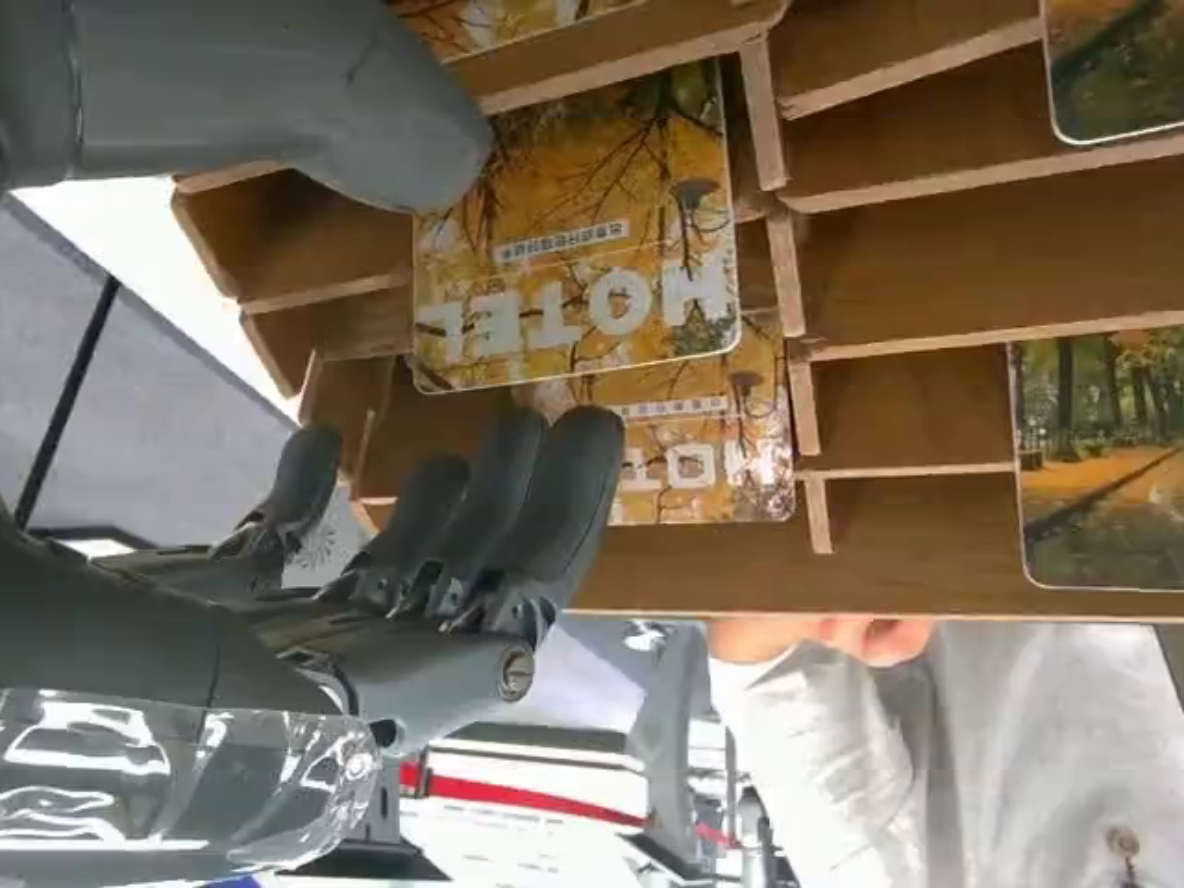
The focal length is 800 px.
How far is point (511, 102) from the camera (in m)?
0.120
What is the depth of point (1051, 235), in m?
0.124
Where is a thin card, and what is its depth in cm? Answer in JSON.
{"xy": [574, 267], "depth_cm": 12.7}
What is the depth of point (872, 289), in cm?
13.2
